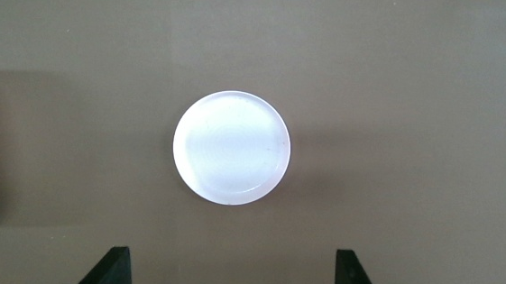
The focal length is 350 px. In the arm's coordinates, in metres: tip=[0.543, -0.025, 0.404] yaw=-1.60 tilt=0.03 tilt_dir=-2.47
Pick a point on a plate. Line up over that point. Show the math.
Plate: at (231, 137)
Going straight down, the gripper lands at: (246, 133)
Offset right in the picture ≈ -0.025 m
Offset up in the picture ≈ -0.006 m
Picture right, in the arm's axes = (cos(yaw), sin(yaw)) = (cos(-1.60), sin(-1.60)) = (-0.029, -1.000)
Picture up, in the arm's axes = (-sin(yaw), cos(yaw)) = (1.000, -0.029)
Move = offset right * picture right + offset up * picture up = -0.025 * (-0.029, -1.000) + (-0.006) * (1.000, -0.029) = (-0.005, 0.025) m
New position = tip + move = (0.543, -0.025) + (-0.005, 0.025) = (0.538, 0.000) m
Length of the move = sqrt((-0.005)^2 + 0.025^2) = 0.025 m
Lined up to begin with (within 0.02 m)? 0.025 >= 0.02, so no
